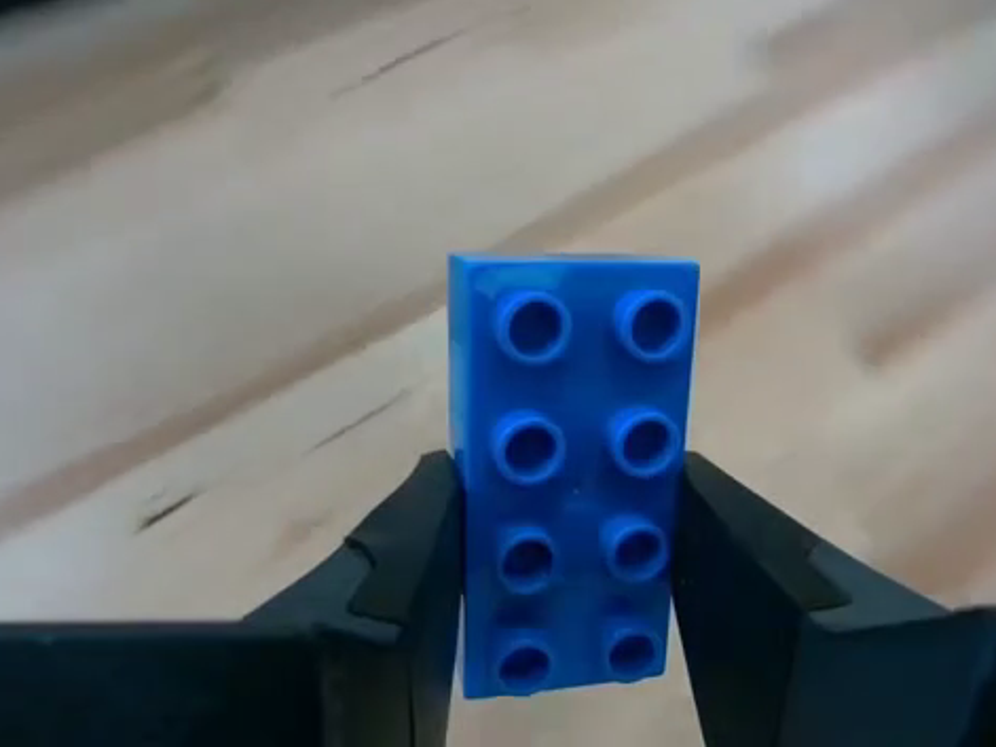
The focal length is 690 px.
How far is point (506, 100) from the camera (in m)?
0.178
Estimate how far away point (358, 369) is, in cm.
16.9
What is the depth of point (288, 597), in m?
0.064
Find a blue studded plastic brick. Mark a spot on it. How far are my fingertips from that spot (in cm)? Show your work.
Where the fingertips would meet: pixel (564, 492), depth ≈ 11.0 cm
Blue studded plastic brick: pixel (572, 472), depth ≈ 10.1 cm
Forward = object depth − fingertip depth = 10.1 − 11.0 = -0.9 cm
Right of the fingertips ≈ 0.0 cm
Down from the fingertips ≈ -0.4 cm
Straight-line distance = √(forward² + right² + down²) = √((-0.9)² + 0.0² + (-0.4)²) = 1.0 cm
